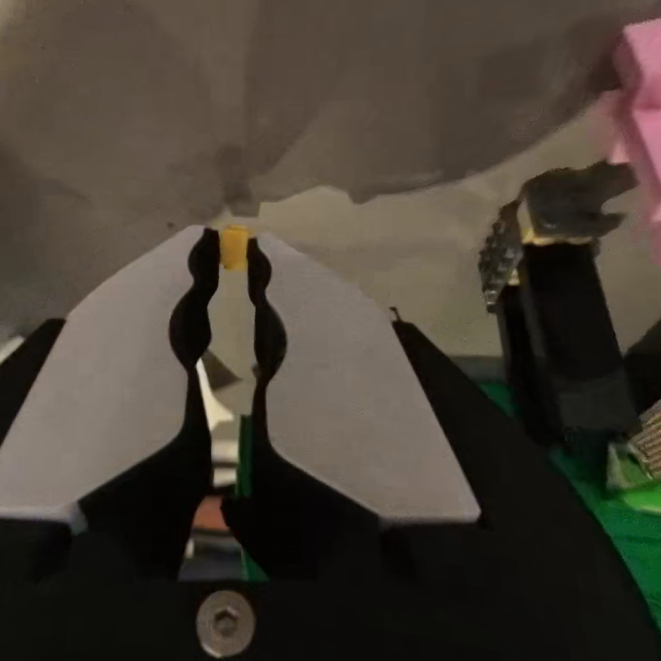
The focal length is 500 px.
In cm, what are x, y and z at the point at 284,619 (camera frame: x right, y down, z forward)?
(-0.5, 2.8, 5.3)

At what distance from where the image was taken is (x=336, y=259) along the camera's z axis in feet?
0.591

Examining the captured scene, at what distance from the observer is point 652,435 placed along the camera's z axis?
22.8cm

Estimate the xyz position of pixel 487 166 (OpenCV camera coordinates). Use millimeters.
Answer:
(38, -43, 135)

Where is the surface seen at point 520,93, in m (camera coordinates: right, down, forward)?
(0.039, -0.051, 0.112)

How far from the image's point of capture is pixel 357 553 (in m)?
0.064

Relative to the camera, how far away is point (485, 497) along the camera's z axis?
0.074 m

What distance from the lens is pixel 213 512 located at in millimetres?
545

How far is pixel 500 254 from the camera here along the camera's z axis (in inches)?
6.15

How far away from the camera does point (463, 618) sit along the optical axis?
0.058 m

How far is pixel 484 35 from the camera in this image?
0.098 m

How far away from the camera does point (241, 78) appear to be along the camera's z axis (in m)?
0.102
